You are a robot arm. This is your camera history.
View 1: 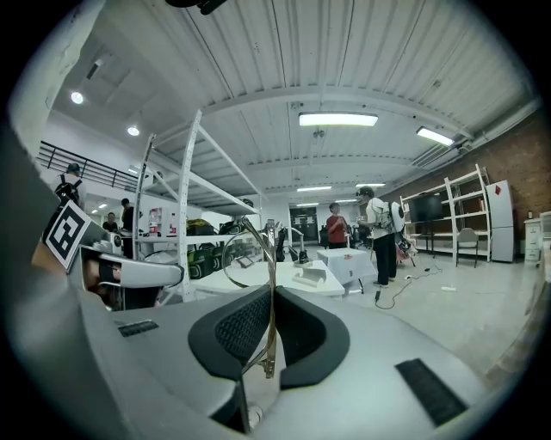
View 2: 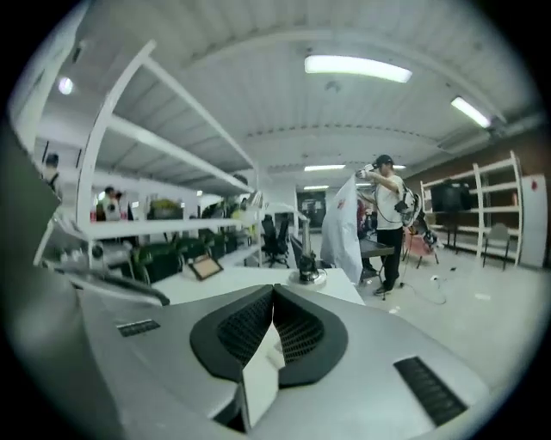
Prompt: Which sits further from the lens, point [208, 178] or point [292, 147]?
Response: Point [292, 147] is further.

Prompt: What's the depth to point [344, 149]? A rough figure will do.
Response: Looks like 313 cm.

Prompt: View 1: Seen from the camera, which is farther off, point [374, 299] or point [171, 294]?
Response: I think point [374, 299].

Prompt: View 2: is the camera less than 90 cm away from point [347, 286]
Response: Yep.

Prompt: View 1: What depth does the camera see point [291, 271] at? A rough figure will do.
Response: About 83 cm from the camera.

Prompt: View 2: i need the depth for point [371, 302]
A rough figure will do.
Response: Roughly 115 cm from the viewpoint.

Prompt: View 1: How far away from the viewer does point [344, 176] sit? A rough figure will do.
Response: Roughly 419 cm.

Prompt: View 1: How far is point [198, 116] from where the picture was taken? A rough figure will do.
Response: Estimated at 75 cm.

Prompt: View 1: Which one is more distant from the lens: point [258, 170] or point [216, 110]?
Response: Looks like point [258, 170].

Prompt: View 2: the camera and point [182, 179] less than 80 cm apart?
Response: Nope.

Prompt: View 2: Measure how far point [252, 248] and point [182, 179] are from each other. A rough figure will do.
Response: Approximately 125 cm.

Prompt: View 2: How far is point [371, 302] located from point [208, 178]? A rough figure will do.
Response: Around 222 cm.

